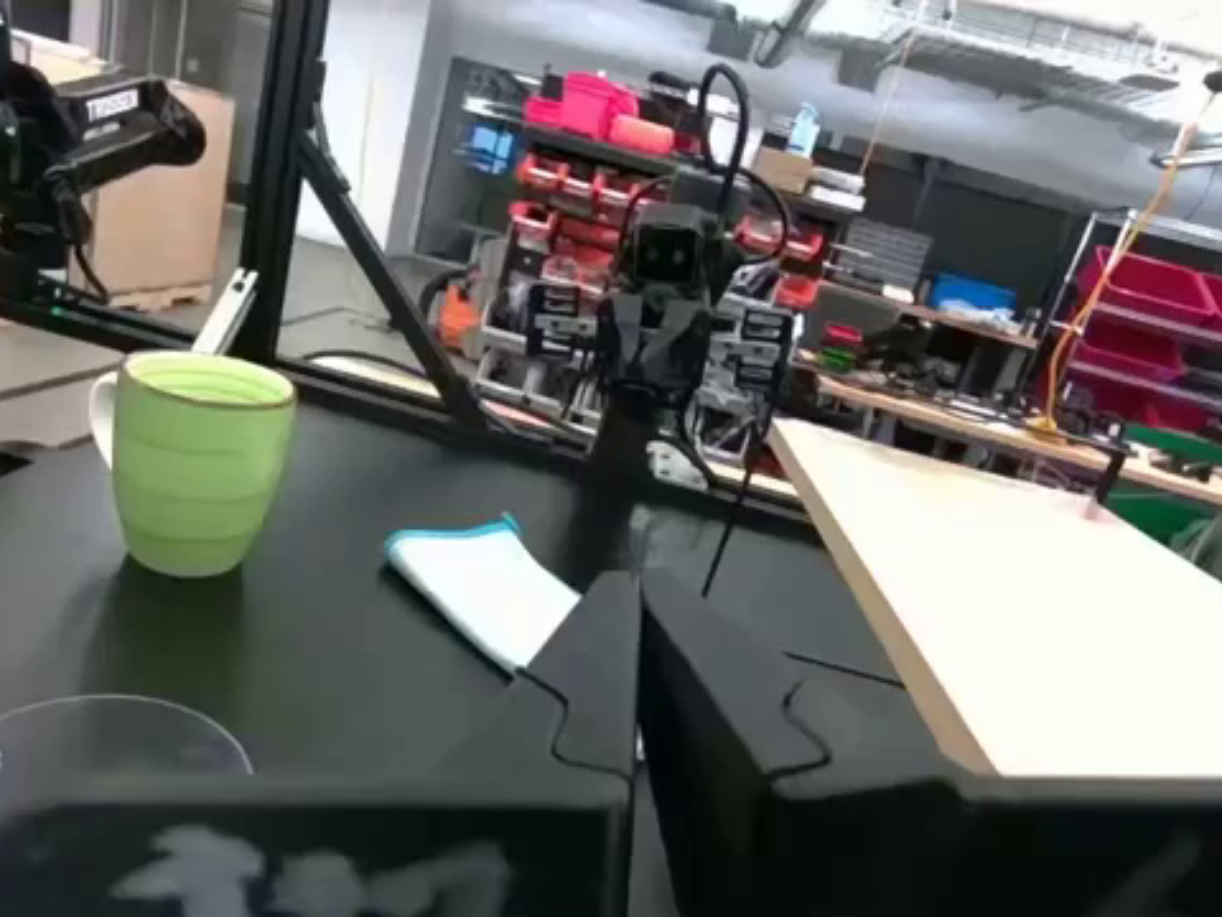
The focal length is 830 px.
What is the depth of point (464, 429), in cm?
76.1
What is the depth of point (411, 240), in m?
4.351
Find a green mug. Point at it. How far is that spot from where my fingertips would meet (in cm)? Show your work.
Where the fingertips would meet: pixel (637, 595), depth: about 10.9 cm
Green mug: pixel (187, 408), depth: about 40.7 cm
Forward = object depth - fingertip depth = 40.7 - 10.9 = 29.8 cm
Right of the fingertips: about -19.4 cm
Down from the fingertips: about -4.1 cm
Straight-line distance = sqrt(forward^2 + right^2 + down^2) = sqrt(29.8^2 + (-19.4)^2 + (-4.1)^2) = 35.8 cm
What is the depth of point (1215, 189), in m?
3.091
